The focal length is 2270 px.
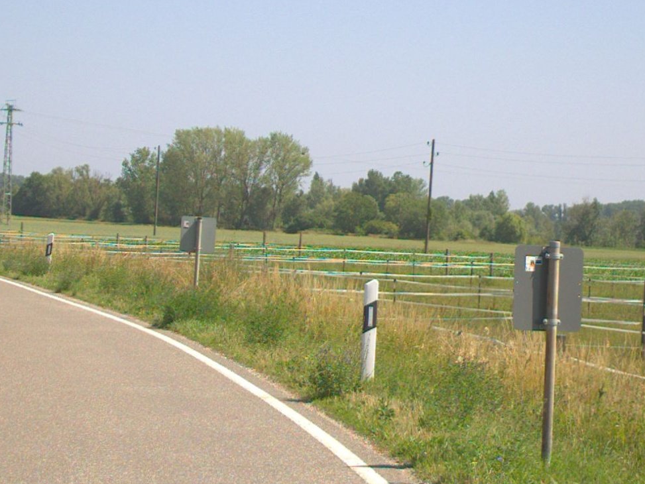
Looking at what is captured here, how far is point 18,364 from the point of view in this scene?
74.0 feet

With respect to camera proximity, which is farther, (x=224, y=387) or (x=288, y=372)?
(x=288, y=372)

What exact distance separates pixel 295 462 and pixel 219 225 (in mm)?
18154

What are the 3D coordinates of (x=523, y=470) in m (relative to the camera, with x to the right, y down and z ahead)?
(1.10, 1.25, 12.52)

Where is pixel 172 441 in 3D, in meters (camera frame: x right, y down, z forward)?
(-0.99, 1.31, 15.05)

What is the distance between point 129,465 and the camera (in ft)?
44.8

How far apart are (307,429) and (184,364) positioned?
6672 millimetres

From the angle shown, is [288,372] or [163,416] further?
[288,372]

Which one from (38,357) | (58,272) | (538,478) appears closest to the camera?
(538,478)

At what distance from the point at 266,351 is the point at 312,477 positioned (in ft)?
36.5

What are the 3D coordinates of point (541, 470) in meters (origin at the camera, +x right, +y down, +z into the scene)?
(1.28, 1.32, 13.20)

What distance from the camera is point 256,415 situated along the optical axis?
17.0 m

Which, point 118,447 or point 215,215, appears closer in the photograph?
point 118,447

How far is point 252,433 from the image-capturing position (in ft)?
51.3

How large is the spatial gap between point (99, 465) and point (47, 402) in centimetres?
441

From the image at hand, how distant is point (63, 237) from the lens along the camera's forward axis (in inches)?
2153

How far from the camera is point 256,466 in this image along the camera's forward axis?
13.7 m

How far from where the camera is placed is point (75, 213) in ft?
158

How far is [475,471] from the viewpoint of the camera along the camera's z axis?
41.6 ft

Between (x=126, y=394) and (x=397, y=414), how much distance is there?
3265mm

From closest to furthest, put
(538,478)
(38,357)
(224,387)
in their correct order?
(538,478) < (224,387) < (38,357)

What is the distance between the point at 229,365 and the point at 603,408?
537 cm

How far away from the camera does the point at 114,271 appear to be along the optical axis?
42.5 meters
